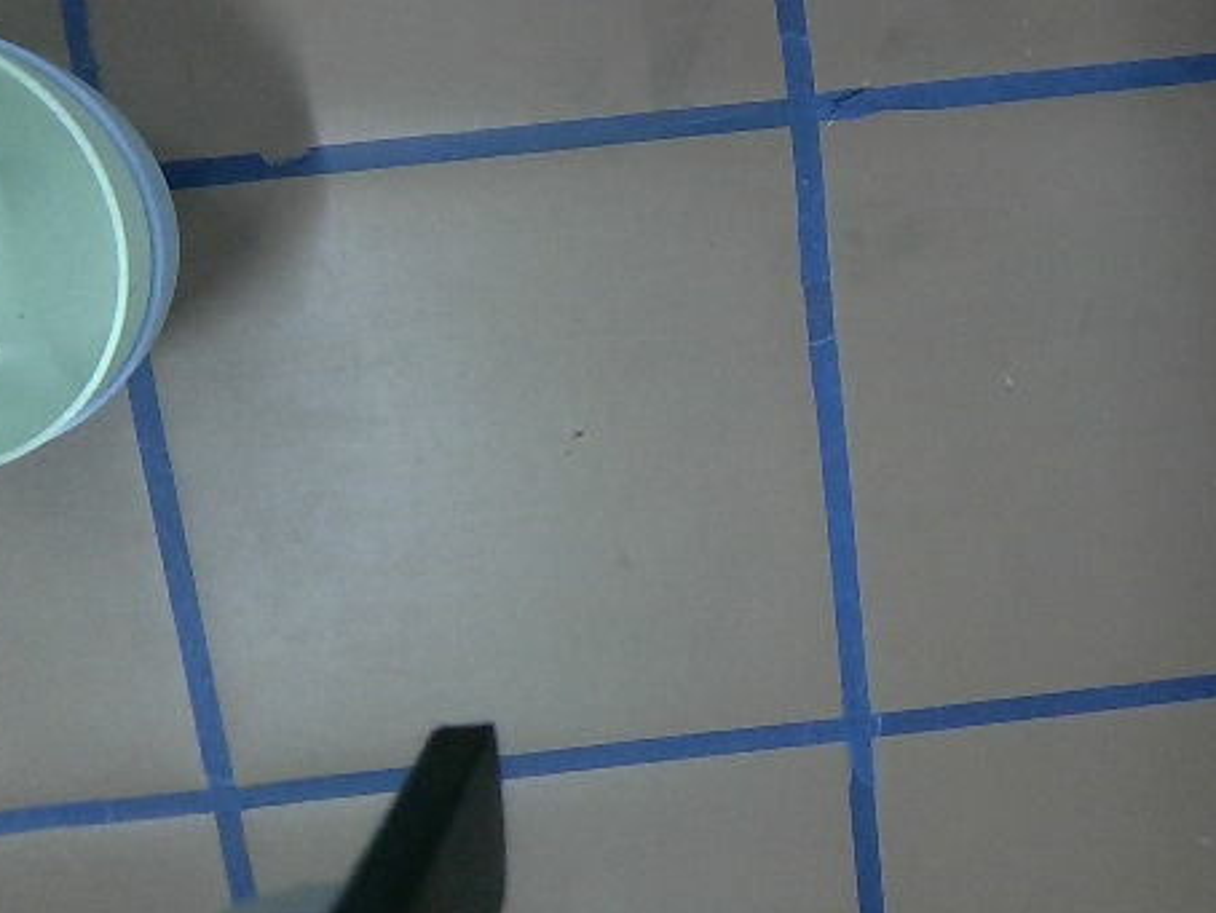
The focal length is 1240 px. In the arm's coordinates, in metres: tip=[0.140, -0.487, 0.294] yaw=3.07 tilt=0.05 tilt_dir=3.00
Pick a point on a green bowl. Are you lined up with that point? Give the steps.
Green bowl: at (44, 204)
Where the gripper would land: (778, 373)
Gap right in the image ≈ -0.252 m
Gap up in the image ≈ 0.069 m
Image right, in the arm's axes = (cos(yaw), sin(yaw)) = (cos(3.07), sin(3.07)) = (-0.997, 0.072)
Image up, in the arm's axes = (-sin(yaw), cos(yaw)) = (-0.072, -0.997)
Move = gap right × image right + gap up × image up = -0.252 × (-0.997, 0.072) + 0.069 × (-0.072, -0.997) = (0.246, -0.087) m
Target = tip + move = (0.140, -0.487) + (0.246, -0.087) = (0.386, -0.574) m
Distance to move = √(0.246² + (-0.087)²) = 0.261 m
Lined up (within 0.02 m)? 0.261 ≥ 0.02, so no
